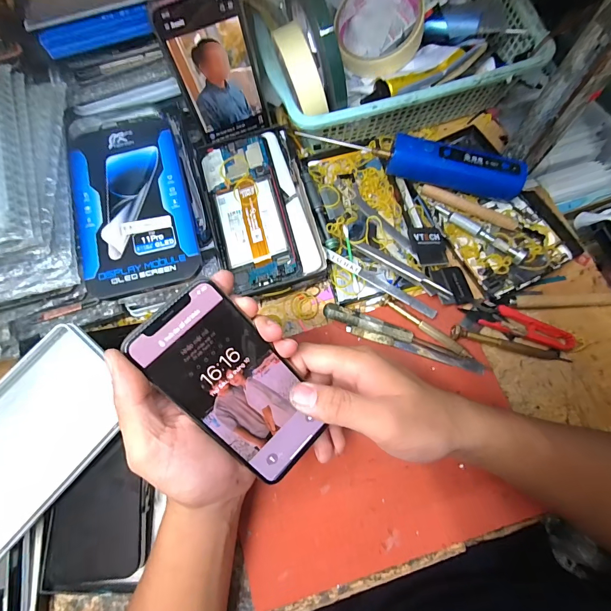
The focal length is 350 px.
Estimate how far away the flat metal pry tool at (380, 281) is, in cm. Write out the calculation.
Opposite edges: (325, 251), (435, 317)
Real size parallel to the image plane ≈ 12.5 cm
Apparent size = sqrt((435 - 325)^2 + (317 - 251)^2) = 128 px
Depth = focal length * real size / apparent size = 350 * 12.5 / 128 = 34.2 cm
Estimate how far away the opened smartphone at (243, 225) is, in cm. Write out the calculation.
Opposite edges: (230, 140), (268, 288)
Real size parallel to the image plane ≈ 15.1 cm
Apparent size = sqrt((268 - 230)^2 + (288 - 140)^2) = 153 px
Depth = focal length * real size / apparent size = 350 * 15.1 / 153 = 34.5 cm
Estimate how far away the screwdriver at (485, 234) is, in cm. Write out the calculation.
Opposite edges: (433, 204), (525, 260)
Real size parallel to the image plane ≈ 10.7 cm
Apparent size = sqrt((525 - 433)^2 + (260 - 204)^2) = 108 px
Depth = focal length * real size / apparent size = 350 * 10.7 / 108 = 34.7 cm
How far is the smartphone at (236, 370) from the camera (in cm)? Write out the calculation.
Opposite edges: (158, 312), (301, 456)
Real size parallel to the image plane ≈ 13.5 cm
Apparent size = sqrt((301 - 158)^2 + (456 - 312)^2) = 203 px
Depth = focal length * real size / apparent size = 350 * 13.5 / 203 = 23.3 cm
